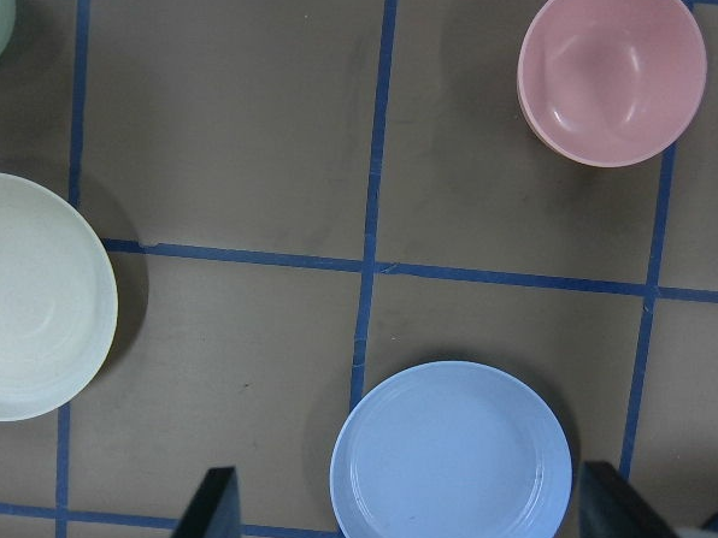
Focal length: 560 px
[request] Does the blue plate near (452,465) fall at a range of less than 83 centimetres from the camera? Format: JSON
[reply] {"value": true}
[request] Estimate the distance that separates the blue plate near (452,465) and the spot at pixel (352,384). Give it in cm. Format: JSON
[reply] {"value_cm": 11.1}
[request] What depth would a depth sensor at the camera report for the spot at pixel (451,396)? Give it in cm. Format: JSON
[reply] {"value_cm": 47.3}
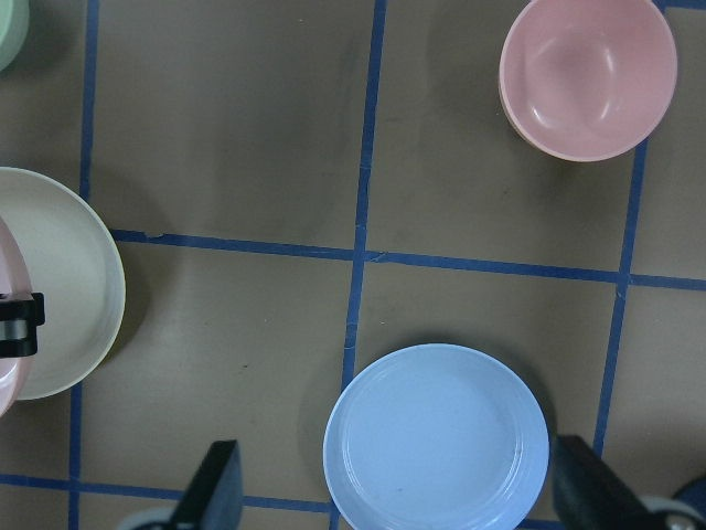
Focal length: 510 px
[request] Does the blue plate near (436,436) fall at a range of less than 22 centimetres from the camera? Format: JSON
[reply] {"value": false}
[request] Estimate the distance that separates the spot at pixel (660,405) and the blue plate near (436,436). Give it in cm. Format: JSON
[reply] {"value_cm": 20.9}
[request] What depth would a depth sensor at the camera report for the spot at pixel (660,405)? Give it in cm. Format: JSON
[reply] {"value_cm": 47.3}
